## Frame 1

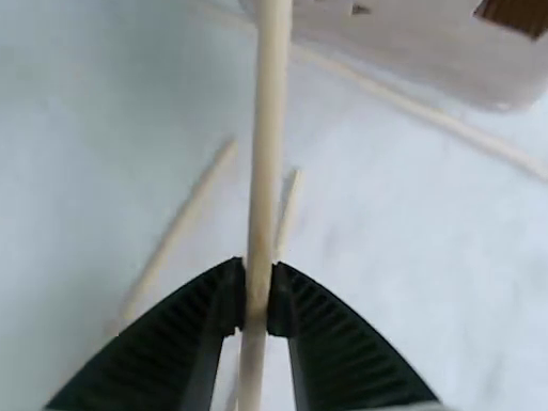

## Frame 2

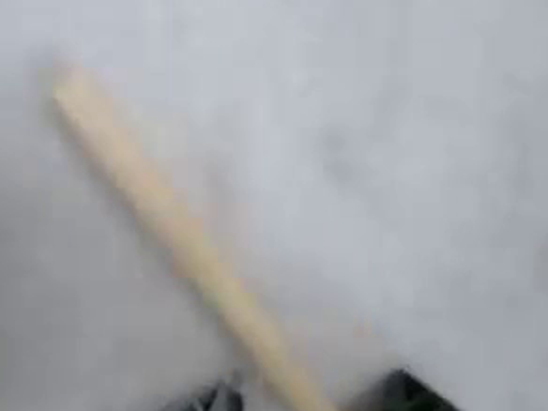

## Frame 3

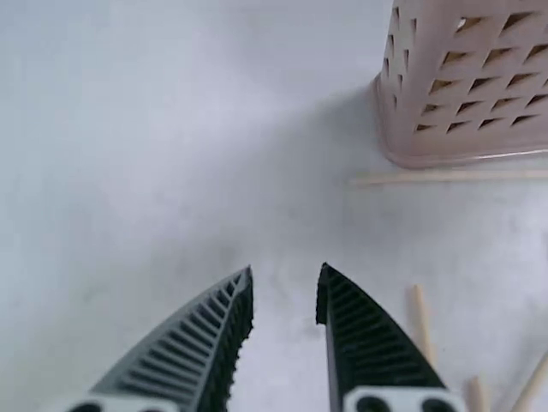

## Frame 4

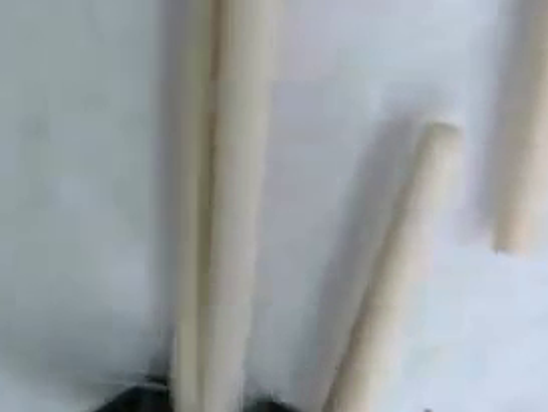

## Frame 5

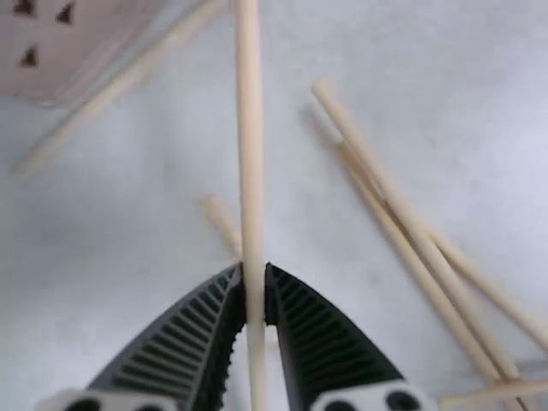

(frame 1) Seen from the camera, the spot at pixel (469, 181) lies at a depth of 21.2 centimeters.
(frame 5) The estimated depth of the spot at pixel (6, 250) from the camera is 15.8 centimeters.
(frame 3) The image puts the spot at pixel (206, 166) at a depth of 22.8 centimeters.
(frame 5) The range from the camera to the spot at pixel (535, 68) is 13.2 centimeters.
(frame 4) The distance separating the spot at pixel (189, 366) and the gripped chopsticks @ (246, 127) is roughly 3.5 centimeters.
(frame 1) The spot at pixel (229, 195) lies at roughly 22.1 centimeters from the camera.
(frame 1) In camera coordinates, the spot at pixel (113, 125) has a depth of 22.7 centimeters.
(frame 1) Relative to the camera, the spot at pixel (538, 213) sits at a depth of 20.9 centimeters.
